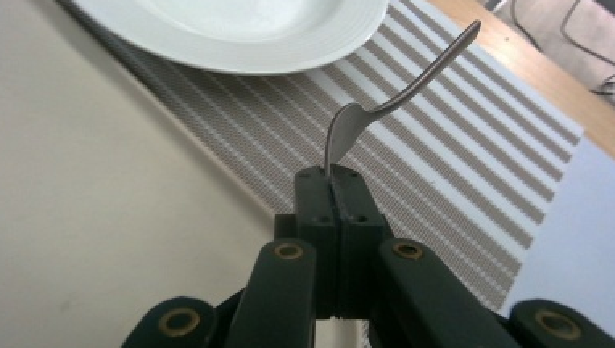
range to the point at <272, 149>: 0.198 meters
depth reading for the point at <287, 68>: 0.180 meters
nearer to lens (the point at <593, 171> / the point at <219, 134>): The point at <219, 134>
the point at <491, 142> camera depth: 0.253 meters
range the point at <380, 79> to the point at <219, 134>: 0.121 meters
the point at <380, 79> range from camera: 0.246 meters
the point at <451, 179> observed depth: 0.228 meters
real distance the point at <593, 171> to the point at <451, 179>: 0.131 meters
